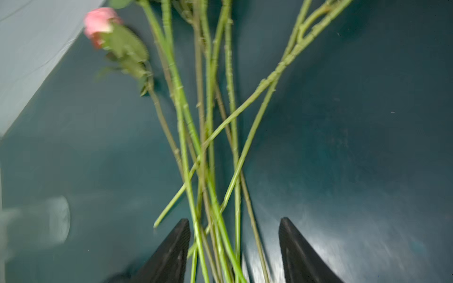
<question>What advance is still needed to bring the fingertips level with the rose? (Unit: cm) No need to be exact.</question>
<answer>25 centimetres</answer>
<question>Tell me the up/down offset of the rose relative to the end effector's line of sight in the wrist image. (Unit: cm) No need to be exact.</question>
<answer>Up 13 centimetres</answer>
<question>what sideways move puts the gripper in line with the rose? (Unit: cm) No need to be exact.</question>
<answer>Left 21 centimetres</answer>
